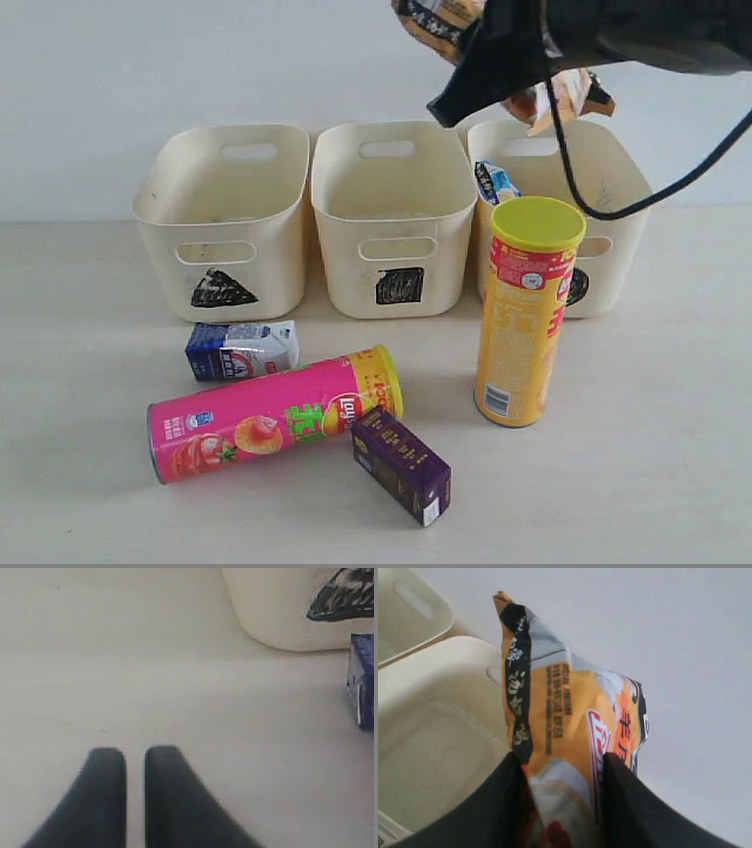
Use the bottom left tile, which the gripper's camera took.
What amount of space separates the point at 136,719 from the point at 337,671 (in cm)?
14.5

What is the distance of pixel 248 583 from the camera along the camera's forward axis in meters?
0.465

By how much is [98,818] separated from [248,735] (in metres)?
0.335

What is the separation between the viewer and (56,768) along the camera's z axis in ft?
1.314

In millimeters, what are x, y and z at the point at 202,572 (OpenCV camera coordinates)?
(15, -124, 603)

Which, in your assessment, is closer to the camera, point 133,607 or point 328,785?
point 328,785

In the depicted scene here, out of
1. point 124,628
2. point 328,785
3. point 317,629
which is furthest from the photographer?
point 124,628

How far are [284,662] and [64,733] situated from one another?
16.6 cm

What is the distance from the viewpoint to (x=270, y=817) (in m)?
0.368

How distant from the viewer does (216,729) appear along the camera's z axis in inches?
16.77

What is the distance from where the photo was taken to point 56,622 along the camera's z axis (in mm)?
537

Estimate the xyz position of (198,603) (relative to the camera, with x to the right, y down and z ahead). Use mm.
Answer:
(10, -88, 557)

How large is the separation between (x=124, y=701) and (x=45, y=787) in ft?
0.295

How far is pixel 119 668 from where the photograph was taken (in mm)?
482

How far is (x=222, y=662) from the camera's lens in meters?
0.486

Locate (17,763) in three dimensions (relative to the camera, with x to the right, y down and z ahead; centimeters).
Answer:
(-10.4, 3.4, 40.5)

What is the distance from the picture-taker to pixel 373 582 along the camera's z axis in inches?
17.24

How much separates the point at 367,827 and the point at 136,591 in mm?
303

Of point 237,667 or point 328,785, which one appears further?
point 237,667

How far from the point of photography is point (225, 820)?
0.090 metres

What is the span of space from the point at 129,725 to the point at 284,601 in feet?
0.439

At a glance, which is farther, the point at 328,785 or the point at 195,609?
the point at 195,609

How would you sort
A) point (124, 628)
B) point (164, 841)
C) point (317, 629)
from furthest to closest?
point (124, 628), point (317, 629), point (164, 841)
